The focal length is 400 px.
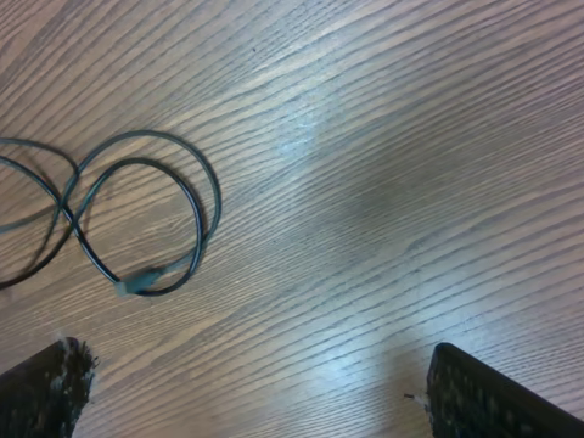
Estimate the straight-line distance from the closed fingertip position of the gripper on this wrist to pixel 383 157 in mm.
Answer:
222

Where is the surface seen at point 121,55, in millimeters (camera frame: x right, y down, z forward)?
(-131, -126, 293)

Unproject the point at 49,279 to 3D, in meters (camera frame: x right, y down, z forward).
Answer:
(-0.230, 0.057, 0.357)

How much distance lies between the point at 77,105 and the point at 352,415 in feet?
1.16

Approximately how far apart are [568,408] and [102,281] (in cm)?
40.0

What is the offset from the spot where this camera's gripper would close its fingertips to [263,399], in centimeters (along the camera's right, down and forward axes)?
(-2.0, 13.1, 26.5)

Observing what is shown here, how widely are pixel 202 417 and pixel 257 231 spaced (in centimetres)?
20.0

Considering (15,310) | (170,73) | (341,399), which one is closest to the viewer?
(170,73)

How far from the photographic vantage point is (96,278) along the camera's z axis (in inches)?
13.75

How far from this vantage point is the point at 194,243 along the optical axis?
12.87 inches

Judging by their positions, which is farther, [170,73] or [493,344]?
[493,344]

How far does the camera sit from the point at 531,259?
0.29 meters

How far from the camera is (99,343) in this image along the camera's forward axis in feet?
1.21

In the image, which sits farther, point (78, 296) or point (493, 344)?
point (78, 296)

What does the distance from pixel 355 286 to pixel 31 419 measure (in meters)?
0.27

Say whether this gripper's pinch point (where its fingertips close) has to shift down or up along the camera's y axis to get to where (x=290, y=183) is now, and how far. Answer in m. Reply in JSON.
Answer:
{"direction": "up", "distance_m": 0.062}

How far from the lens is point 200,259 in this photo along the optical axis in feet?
1.08

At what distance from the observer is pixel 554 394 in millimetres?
321

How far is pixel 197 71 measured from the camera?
0.29m

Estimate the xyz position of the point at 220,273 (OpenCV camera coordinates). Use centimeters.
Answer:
(-6.0, 4.6, 33.1)

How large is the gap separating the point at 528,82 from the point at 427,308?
173mm

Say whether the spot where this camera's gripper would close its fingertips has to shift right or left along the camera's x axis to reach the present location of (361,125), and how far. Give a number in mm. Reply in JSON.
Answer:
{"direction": "right", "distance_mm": 56}

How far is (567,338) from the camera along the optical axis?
30.7 cm

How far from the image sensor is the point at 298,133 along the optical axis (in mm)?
292

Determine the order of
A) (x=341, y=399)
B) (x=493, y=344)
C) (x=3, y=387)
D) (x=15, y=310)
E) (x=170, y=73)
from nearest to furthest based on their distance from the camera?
(x=3, y=387) < (x=170, y=73) < (x=493, y=344) < (x=341, y=399) < (x=15, y=310)

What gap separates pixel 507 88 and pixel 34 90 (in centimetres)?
35.7
